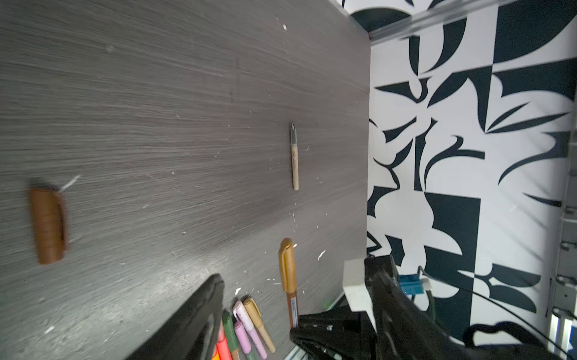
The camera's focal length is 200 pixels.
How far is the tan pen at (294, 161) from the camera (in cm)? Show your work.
Actual size ≈ 12.1 cm
Endpoints: (293, 123), (296, 189)
Apparent size = √((296 - 293)² + (189 - 123)²) = 66 px
Depth = focal length · actual size / apparent size = 200 · 12.1 / 66 = 36.7 cm
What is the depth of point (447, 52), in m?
0.568
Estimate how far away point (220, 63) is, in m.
0.274
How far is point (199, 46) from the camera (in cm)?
25.3
